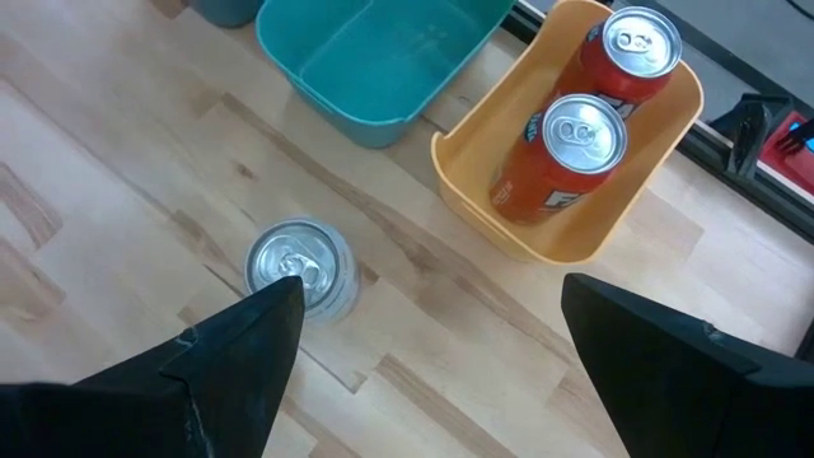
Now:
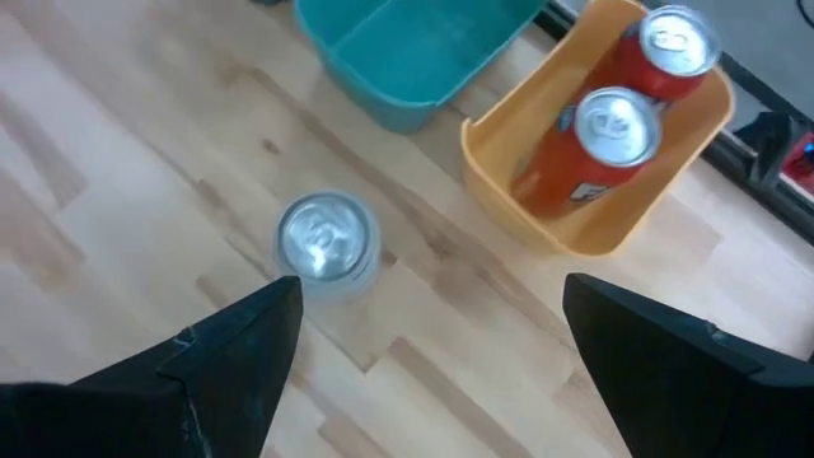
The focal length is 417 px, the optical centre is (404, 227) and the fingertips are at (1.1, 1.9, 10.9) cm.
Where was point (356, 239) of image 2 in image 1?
[328, 266]
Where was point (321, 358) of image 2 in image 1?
[310, 382]
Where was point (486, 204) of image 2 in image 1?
[464, 215]
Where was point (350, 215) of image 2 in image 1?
[320, 243]
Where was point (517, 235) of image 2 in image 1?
[497, 245]
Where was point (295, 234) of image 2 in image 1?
[267, 264]
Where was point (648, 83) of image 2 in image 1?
[613, 85]
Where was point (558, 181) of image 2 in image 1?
[530, 190]
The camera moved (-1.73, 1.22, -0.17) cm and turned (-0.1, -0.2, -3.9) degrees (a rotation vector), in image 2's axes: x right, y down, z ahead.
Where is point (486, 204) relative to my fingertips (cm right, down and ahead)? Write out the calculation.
Same point in image 1: (464, 215)
Lens distortion: small
Without the rotation = (464, 215) rotated by (0.1, 0.2, 3.9) degrees = (466, 218)
Parallax in x = 466 - 486 = -20 px
Pixels from centre = 466 - 404 = 62 px
Depth = (focal length * move right - pixels from centre * move ahead) / parallax = (417 * (-1.73) - 62 * (-0.17)) / (-20) = (-721.41 - (-10.54)) / (-20) = -710.87 / (-20) = 35.5 cm
Right of the camera = (x - centre x) * depth / focal length = (486 - 404) * 35.5 / 417 = 7.0 cm
Down from the camera = (y - centre y) * depth / focal length = (204 - 227) * 35.5 / 417 = -2.0 cm
From the fingertips = (right, down, depth) - fingertips = (7.0, -2.0, 35.5) - (1.1, 1.9, 10.9) = (5.9, -3.9, 24.6) cm
Between the fingers? no
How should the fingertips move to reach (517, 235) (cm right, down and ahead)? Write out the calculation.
Same point in image 1: (497, 245)
Lens distortion: small
Without the rotation = (497, 245) rotated by (0.1, 0.2, 3.9) degrees = (497, 251)
Parallax in x = 497 - 517 = -20 px
Pixels from centre = 497 - 404 = 93 px
Depth = (focal length * move right - pixels from centre * move ahead) / parallax = (417 * (-1.73) - 93 * (-0.17)) / (-20) = (-721.41 - (-15.81)) / (-20) = -705.6 / (-20) = 35.3 cm
Right of the camera = (x - centre x) * depth / focal length = (517 - 404) * 35.3 / 417 = 9.6 cm
Down from the camera = (y - centre y) * depth / focal length = (235 - 227) * 35.3 / 417 = 0.7 cm
From the fingertips = (right, down, depth) - fingertips = (9.6, 0.7, 35.3) - (1.1, 1.9, 10.9) = (8.5, -1.2, 24.4) cm
Between the fingers? no
